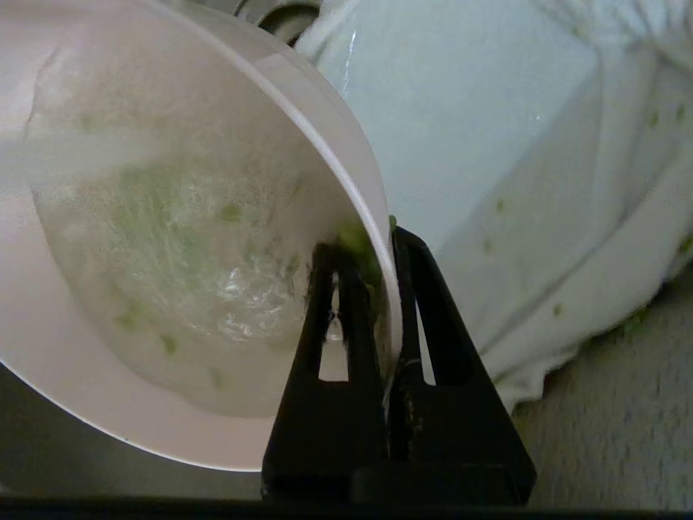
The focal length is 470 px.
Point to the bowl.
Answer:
(104, 237)

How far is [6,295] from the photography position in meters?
0.160

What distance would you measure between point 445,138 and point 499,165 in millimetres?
35

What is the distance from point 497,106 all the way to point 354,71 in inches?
3.33

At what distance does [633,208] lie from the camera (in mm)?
261

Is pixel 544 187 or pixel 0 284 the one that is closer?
pixel 0 284

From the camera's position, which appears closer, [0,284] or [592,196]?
[0,284]

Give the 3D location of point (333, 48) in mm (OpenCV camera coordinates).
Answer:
(-8, -127, 279)

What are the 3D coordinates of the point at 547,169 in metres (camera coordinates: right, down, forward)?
(0.113, -0.051, 0.264)

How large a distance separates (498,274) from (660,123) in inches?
4.56

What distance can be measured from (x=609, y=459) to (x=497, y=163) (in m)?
0.167

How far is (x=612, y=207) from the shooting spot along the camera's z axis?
263mm

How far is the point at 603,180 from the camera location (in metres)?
0.258

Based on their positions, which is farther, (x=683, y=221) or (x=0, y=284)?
(x=683, y=221)

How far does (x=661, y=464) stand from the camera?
212 mm

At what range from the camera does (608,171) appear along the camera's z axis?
10.07 inches

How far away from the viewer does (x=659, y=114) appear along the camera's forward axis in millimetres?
243

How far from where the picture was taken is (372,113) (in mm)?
277
